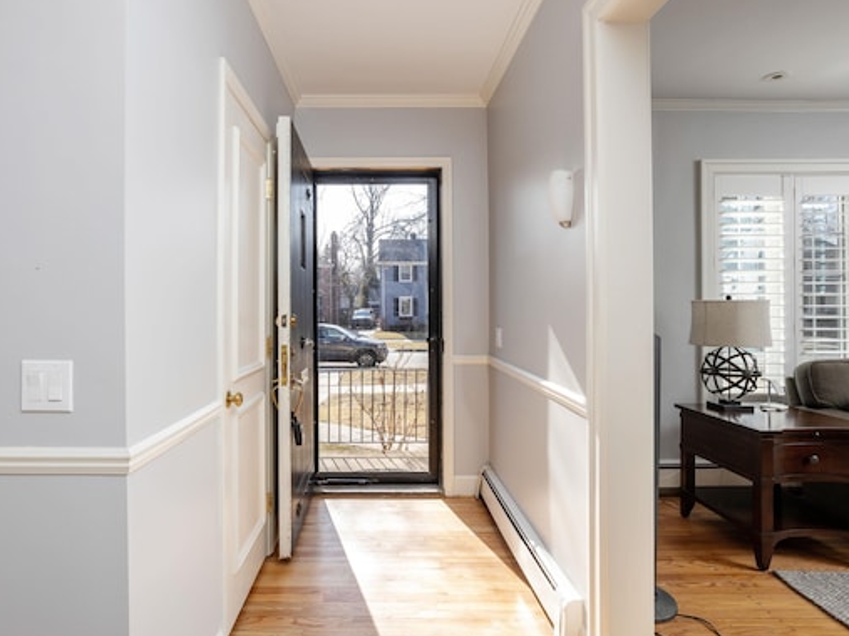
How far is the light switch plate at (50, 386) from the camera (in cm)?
114.6
